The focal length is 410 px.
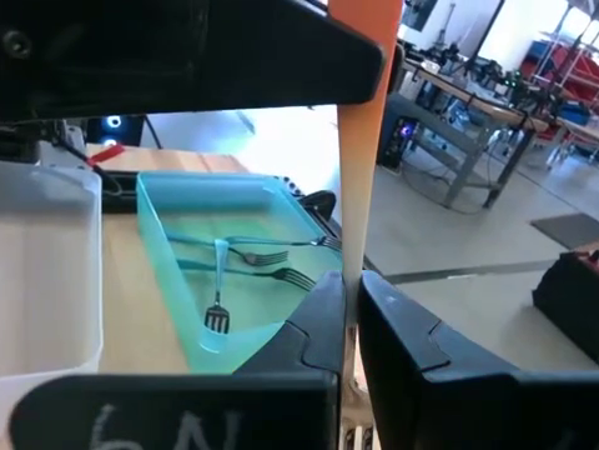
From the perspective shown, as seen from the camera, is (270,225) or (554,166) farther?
(554,166)

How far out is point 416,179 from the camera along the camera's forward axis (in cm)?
358.7

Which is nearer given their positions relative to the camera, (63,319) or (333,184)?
(63,319)

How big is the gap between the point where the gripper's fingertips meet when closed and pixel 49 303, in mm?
353

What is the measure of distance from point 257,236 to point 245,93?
0.458m

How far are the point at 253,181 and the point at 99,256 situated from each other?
0.250m

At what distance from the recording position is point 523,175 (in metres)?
4.770

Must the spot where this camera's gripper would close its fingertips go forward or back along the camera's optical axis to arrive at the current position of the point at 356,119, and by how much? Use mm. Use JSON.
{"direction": "back", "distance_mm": 20}

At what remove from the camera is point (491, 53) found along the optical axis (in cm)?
398.2

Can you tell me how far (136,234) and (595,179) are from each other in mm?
6237

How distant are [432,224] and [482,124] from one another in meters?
1.041

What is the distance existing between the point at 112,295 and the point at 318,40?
37.9cm

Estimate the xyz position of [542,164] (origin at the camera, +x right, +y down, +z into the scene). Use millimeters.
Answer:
(3265, -815, 5276)

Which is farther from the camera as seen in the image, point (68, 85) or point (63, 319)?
point (63, 319)

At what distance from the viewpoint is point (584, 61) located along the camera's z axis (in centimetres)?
474.2

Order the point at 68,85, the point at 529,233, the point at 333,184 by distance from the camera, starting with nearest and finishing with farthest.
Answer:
the point at 68,85
the point at 333,184
the point at 529,233

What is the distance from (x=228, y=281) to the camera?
45.8cm

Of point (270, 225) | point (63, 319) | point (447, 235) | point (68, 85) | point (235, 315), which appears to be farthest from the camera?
point (447, 235)

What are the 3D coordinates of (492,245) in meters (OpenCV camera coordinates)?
(1.408, 0.149, 2.897)

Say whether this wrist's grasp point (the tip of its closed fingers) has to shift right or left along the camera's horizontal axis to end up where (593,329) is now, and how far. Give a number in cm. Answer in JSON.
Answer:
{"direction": "right", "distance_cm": 151.4}

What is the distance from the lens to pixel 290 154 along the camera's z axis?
10.759 ft

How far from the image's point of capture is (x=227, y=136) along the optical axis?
3.182 metres

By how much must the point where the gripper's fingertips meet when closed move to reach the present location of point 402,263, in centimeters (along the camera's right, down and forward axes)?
(58.3, 20.3, 223.4)

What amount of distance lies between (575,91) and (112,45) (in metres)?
6.203

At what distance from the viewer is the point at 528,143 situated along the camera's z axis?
3.228 m

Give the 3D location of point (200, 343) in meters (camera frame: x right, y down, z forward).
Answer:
(-0.077, 0.092, 0.321)

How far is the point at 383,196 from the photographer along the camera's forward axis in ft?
10.126
